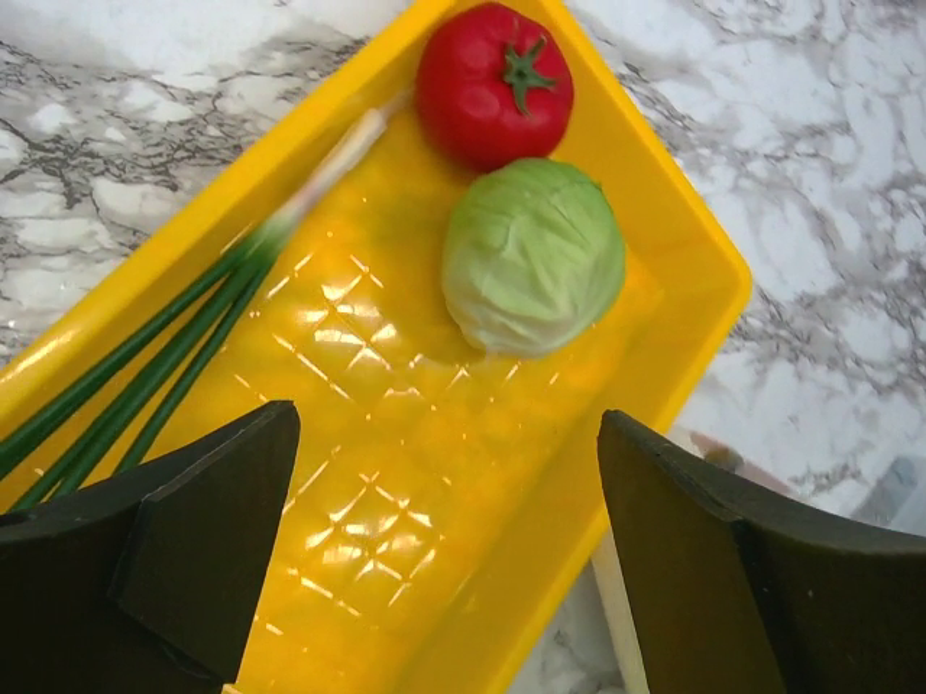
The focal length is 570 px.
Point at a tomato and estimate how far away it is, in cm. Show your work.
Pixel: (494, 90)
Endpoints: (417, 105), (566, 66)
Size in the image = sqrt((566 - 417)^2 + (105 - 66)^2) = 154 px
True size ≈ 7.6 cm
Distance from the camera = focal length * true size / size in the image = 570 * 7.6 / 154 = 28.1 cm
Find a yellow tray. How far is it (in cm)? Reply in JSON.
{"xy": [444, 519], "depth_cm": 31.9}
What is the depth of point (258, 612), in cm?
27.4
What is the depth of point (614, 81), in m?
0.30
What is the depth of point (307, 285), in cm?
28.8
